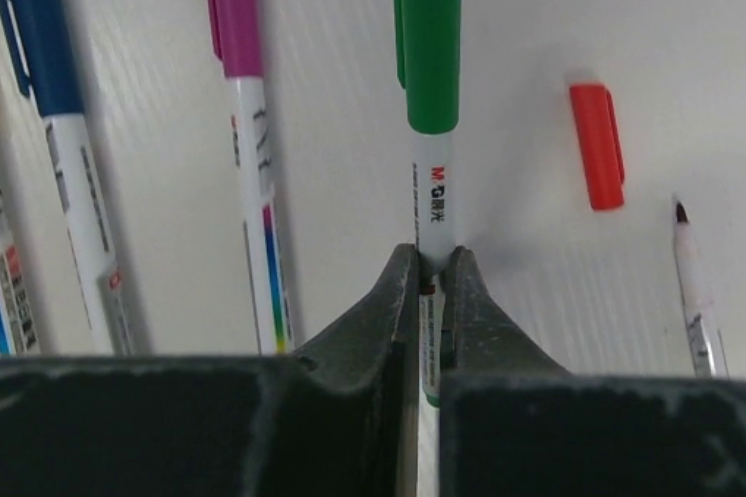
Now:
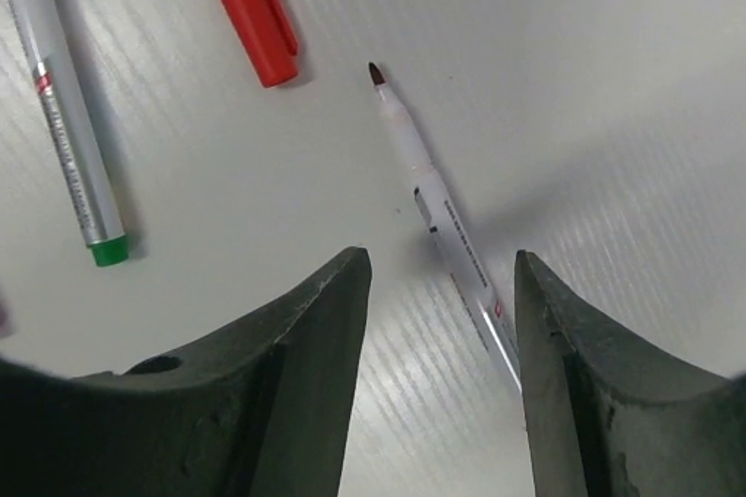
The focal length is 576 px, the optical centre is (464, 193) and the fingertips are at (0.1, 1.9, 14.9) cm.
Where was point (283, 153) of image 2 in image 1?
[592, 267]
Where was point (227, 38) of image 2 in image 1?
[572, 165]
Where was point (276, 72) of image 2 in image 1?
[610, 199]
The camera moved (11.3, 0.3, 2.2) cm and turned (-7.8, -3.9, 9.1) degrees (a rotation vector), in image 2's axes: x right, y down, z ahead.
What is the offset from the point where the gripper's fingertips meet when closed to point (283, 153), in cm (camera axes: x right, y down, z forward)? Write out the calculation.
Same point in image 1: (592, 267)
Lens distortion: small
Corrected for the turn = (592, 267) rotated by (7.8, 3.9, -9.1) degrees = (637, 165)
Shift in x = 637 - 283 = 354 px
Pixels from centre = 637 - 464 = 173 px
Depth = (focal length × move right - pixels from centre × move ahead) / shift = (576 × 11.3 - 173 × 2.2) / 354 = (6508.8 - 380.6) / 354 = 6128.2 / 354 = 17.3 cm
Right of the camera = (x - centre x) × depth / focal length = (283 - 464) × 17.3 / 576 = -5.4 cm
Down from the camera = (y - centre y) × depth / focal length = (153 - 193) × 17.3 / 576 = -1.2 cm
From the fingertips = (right, down, depth) - fingertips = (-5.4, -1.2, 17.3) - (0.1, 1.9, 14.9) = (-5.5, -3.1, 2.4) cm
Between the fingers? no
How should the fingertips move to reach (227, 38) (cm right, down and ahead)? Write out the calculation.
Same point in image 1: (572, 165)
Lens distortion: small
Corrected for the turn = (572, 165) rotated by (7.8, 3.9, -9.1) degrees = (603, 64)
Shift in x = 603 - 227 = 376 px
Pixels from centre = 603 - 464 = 139 px
Depth = (focal length × move right - pixels from centre × move ahead) / shift = (576 × 11.3 - 139 × 2.2) / 376 = (6508.8 - 305.8) / 376 = 6203 / 376 = 16.5 cm
Right of the camera = (x - centre x) × depth / focal length = (227 - 464) × 16.5 / 576 = -6.8 cm
Down from the camera = (y - centre y) × depth / focal length = (38 - 193) × 16.5 / 576 = -4.4 cm
From the fingertips = (right, down, depth) - fingertips = (-6.8, -4.4, 16.5) - (0.1, 1.9, 14.9) = (-6.9, -6.3, 1.6) cm
Between the fingers? no
